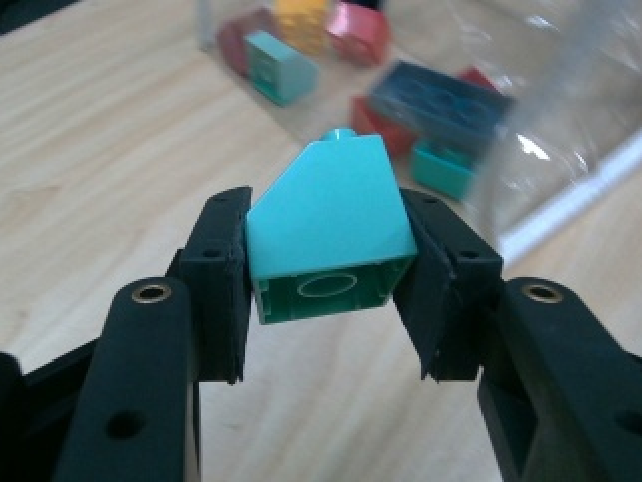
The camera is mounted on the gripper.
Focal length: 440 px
1. What's the depth of point (55,264) in this frame?
About 8.1 inches
2. Estimate the distance between the camera and point (91,49).
About 12.2 inches
3. Which of point (245,57) and point (378,219) is the camera farther from?
Point (245,57)
4. How far does point (247,77) lie from the point of view of this shot?
About 10.8 inches
